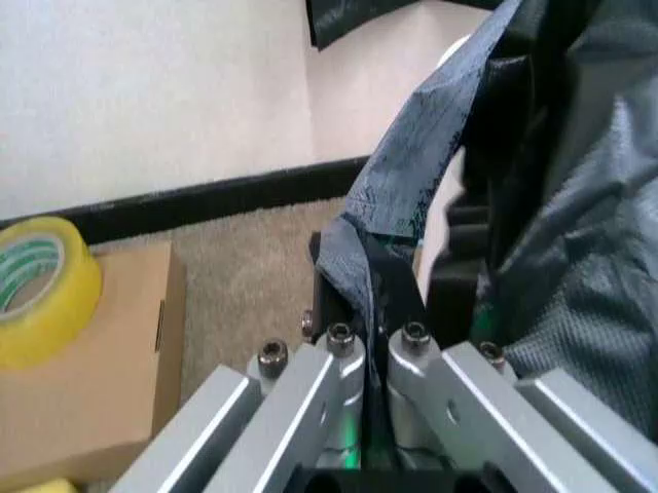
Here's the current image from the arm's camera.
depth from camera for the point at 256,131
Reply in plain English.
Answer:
The point at 256,131 lies at roughly 456mm from the camera.
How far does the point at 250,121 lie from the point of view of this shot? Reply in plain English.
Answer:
From where the picture was taken, the point at 250,121 is about 445mm away.
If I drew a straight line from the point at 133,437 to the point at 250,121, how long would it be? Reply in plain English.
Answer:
The distance of the point at 133,437 from the point at 250,121 is about 304mm.
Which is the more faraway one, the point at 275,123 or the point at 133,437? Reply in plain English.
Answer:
Ranking the point at 275,123 and the point at 133,437 by depth, the farther comes out as the point at 275,123.
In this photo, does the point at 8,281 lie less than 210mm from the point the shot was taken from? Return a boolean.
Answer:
false
